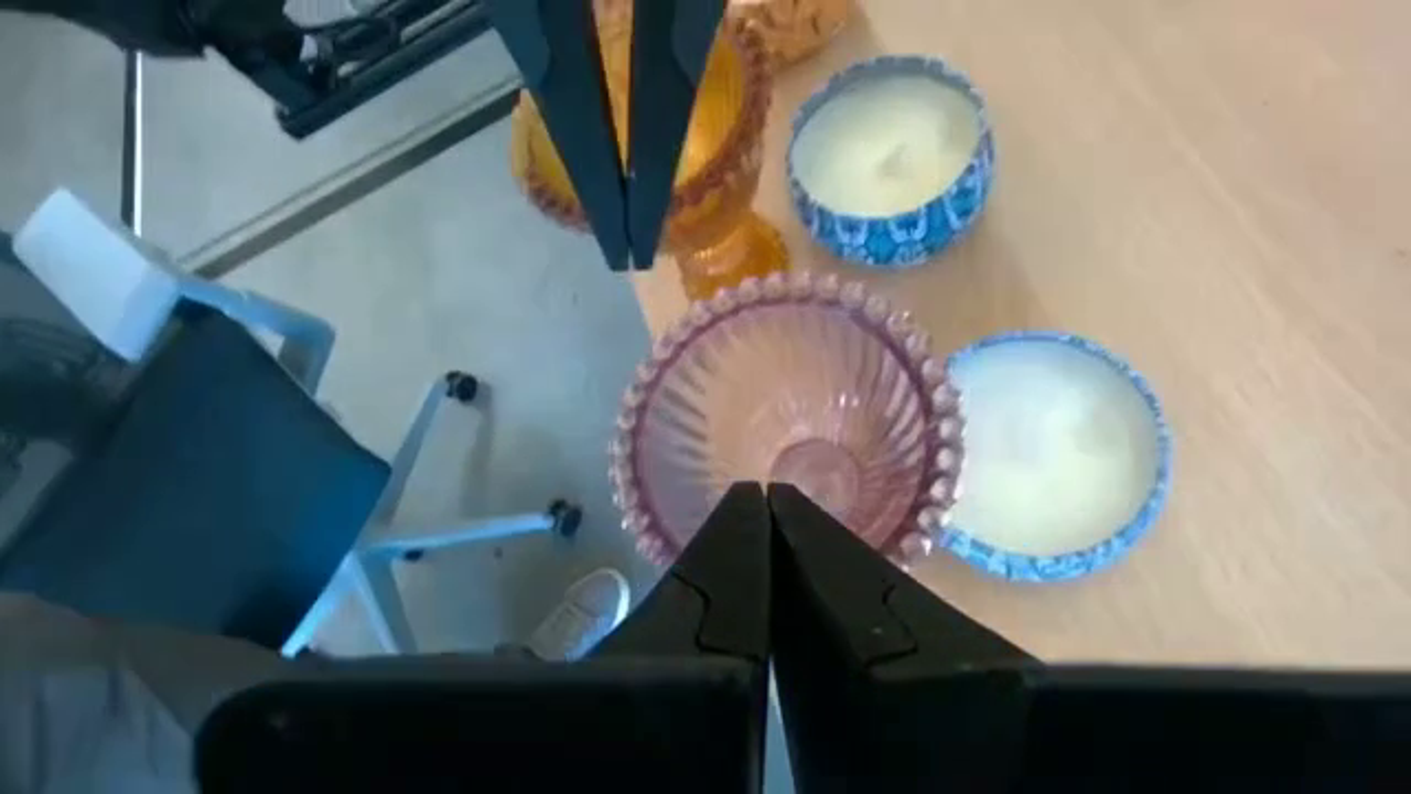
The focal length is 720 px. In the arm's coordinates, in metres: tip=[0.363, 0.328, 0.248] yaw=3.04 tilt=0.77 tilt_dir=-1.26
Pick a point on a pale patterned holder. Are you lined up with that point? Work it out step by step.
Pale patterned holder: pixel (790, 389)
Spot straight below the gripper: (878, 577)
Gap right in the picture ≈ -0.004 m
Gap up in the picture ≈ 0.034 m
Picture right, in the arm's axes = (cos(yaw), sin(yaw)) = (cos(3.04), sin(3.04)) = (-0.995, 0.101)
Picture up, in the arm's axes = (-sin(yaw), cos(yaw)) = (-0.101, -0.995)
Move = gap right × picture right + gap up × picture up = -0.004 × (-0.995, 0.101) + 0.034 × (-0.101, -0.995) = (0.001, -0.034) m
Goal = tip + move = (0.363, 0.328) + (0.001, -0.034) = (0.364, 0.294) m
Length of the move = √(0.001² + (-0.034)²) = 0.034 m
Lined up (within 0.02 m)? 0.034 ≥ 0.02, so no
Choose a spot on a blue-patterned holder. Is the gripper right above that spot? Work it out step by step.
Blue-patterned holder: pixel (898, 241)
Spot straight below the gripper: (878, 577)
Gap right in the picture ≈ 0.016 m
Gap up in the picture ≈ 0.096 m
Picture right, in the arm's axes = (cos(yaw), sin(yaw)) = (cos(3.04), sin(3.04)) = (-0.995, 0.101)
Picture up, in the arm's axes = (-sin(yaw), cos(yaw)) = (-0.101, -0.995)
Move = gap right × picture right + gap up × picture up = 0.016 × (-0.995, 0.101) + 0.096 × (-0.101, -0.995) = (-0.026, -0.094) m
Goal = tip + move = (0.363, 0.328) + (-0.026, -0.094) = (0.337, 0.234) m
Length of the move = √((-0.026)² + (-0.094)²) = 0.098 m
Lined up (within 0.02 m)? 0.098 ≥ 0.02, so no
